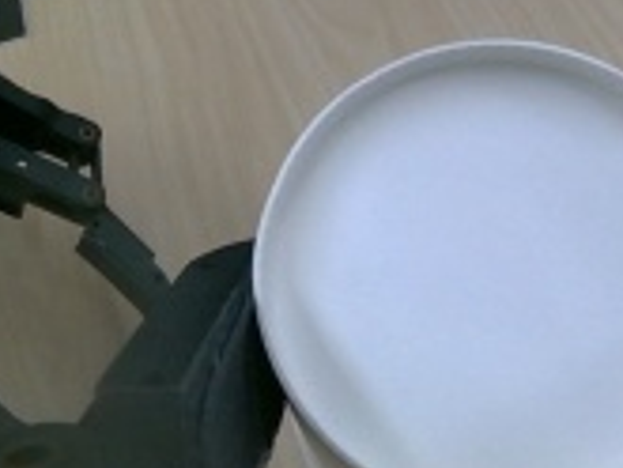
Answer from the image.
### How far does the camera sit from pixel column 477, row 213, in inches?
3.4 inches

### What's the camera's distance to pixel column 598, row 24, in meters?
0.399 meters

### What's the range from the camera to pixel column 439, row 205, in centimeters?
8.8 centimeters

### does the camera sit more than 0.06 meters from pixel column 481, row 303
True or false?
true

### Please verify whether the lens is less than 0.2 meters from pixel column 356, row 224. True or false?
true

